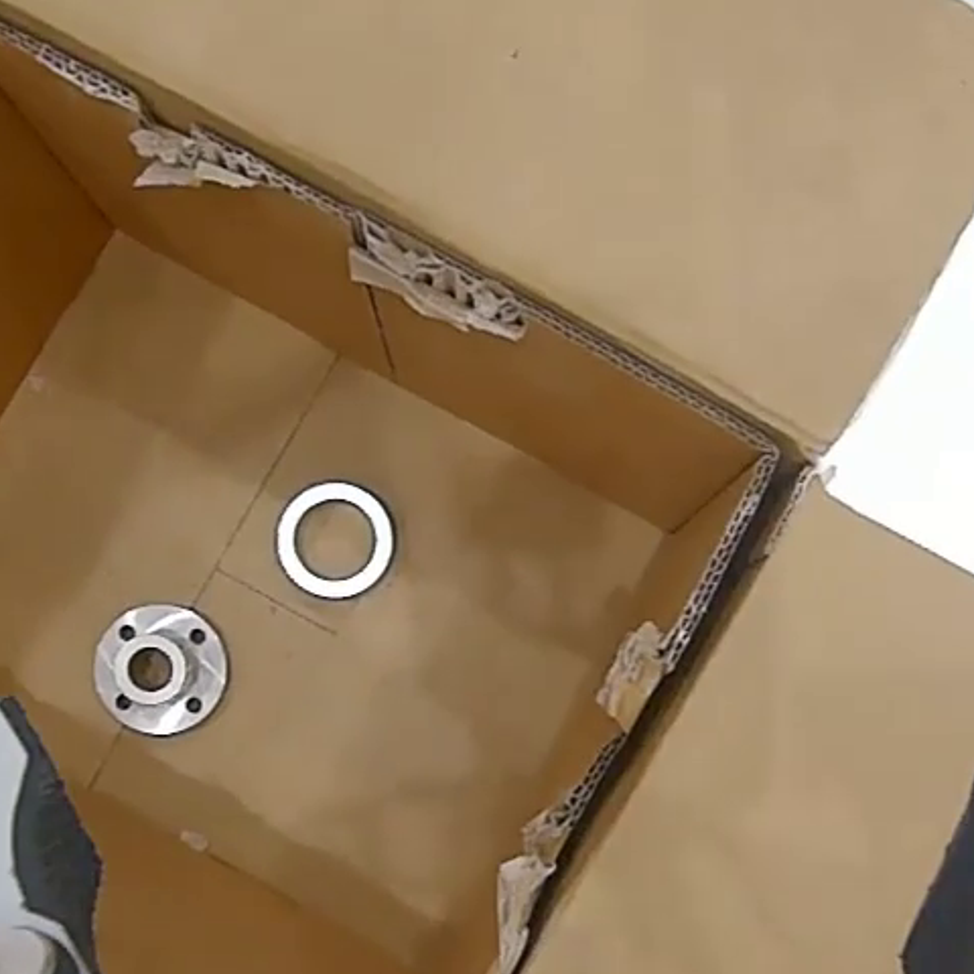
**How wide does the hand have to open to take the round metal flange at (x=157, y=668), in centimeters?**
Approx. 5.8 cm.

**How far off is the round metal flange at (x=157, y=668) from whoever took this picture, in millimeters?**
Approx. 430 mm.

